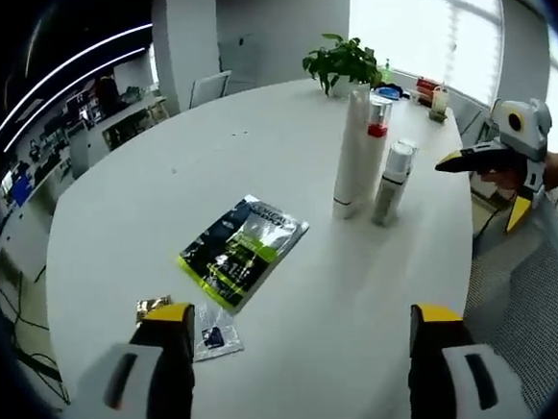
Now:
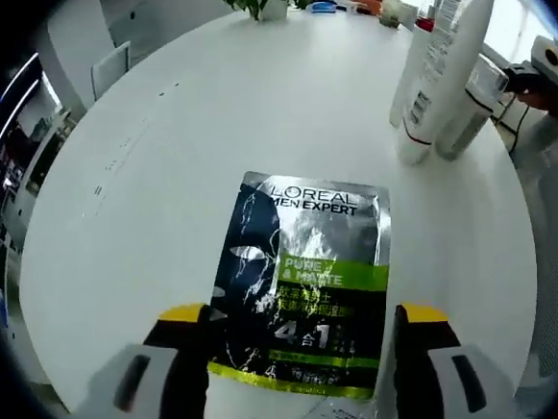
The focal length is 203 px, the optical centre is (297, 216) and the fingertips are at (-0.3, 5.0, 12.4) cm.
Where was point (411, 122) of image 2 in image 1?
[336, 187]
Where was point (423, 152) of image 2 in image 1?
[348, 211]
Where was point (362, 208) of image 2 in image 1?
[288, 227]
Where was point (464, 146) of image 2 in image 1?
[384, 214]
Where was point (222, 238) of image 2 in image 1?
[221, 216]
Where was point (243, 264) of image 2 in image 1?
[223, 228]
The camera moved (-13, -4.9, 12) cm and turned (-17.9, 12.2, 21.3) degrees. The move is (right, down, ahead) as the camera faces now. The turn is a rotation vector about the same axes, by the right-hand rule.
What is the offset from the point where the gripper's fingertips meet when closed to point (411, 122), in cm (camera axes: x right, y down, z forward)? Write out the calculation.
Same point in image 1: (336, 187)
Lens distortion: too large to triangulate
Depth by eye ≈ 13.3 cm
Right of the camera ≈ 9.2 cm
Down from the camera ≈ -7.6 cm
Offset = (right, down, depth) − fingertips = (9.2, -7.6, 13.3) − (-0.3, 5.0, 12.4) = (9.5, -12.6, 0.9) cm
If I closed now, would that point be between the fingertips? no
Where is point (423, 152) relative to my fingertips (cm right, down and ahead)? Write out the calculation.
Same point in image 1: (348, 211)
Lens distortion: too large to triangulate
Depth by eye ≈ 15.0 cm
Right of the camera ≈ 11.2 cm
Down from the camera ≈ -5.7 cm
Offset = (right, down, depth) − fingertips = (11.2, -5.7, 15.0) − (-0.3, 5.0, 12.4) = (11.5, -10.7, 2.6) cm
If I closed now, would that point be between the fingertips? no
